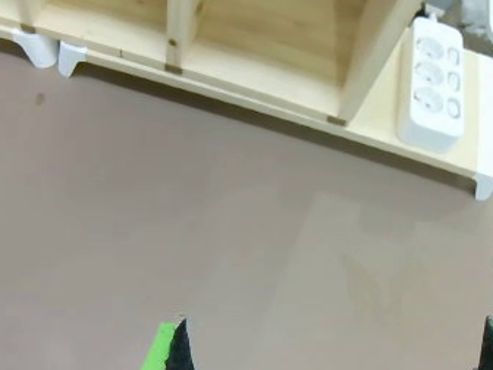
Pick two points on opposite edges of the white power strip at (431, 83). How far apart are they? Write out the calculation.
True span ≈ 7.7 cm
Opposite edges: (401, 82), (463, 86)
Span in pixels = √((463 − 401)² + (86 − 82)²) = 62 px
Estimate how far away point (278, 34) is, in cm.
60.9
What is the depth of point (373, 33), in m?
0.502
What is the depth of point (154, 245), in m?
0.534
